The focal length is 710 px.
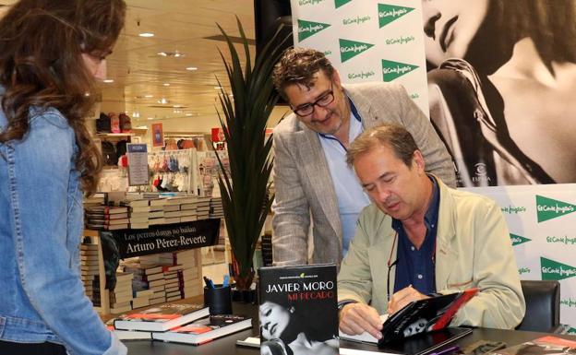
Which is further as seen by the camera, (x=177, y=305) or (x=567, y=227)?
(x=567, y=227)

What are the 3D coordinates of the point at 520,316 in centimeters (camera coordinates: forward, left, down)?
(215, -71, 42)

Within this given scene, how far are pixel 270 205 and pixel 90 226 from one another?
108 inches

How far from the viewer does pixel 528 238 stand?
3.26 meters

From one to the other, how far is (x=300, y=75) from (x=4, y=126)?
4.69ft

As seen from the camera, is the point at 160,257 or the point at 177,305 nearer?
the point at 177,305

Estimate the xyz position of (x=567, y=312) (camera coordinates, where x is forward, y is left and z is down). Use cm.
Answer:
(318, -126, 61)

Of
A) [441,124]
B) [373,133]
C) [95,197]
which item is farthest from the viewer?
[95,197]

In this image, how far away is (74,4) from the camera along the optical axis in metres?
1.40

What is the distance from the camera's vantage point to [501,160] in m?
3.33

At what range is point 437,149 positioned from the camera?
2.88m

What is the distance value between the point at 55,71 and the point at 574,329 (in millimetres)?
2672

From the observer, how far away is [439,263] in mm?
2240

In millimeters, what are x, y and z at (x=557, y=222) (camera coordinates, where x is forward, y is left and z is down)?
(3162, -1205, 203)

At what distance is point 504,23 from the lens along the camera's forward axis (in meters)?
3.30

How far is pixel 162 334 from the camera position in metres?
2.08

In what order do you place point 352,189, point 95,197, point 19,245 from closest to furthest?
point 19,245 < point 352,189 < point 95,197

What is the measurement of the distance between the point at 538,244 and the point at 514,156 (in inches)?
16.6

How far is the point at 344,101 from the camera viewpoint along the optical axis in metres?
2.87

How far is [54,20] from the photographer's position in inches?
54.4

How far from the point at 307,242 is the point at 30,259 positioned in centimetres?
187

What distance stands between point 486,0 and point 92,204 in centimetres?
468

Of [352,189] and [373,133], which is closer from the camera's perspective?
[373,133]
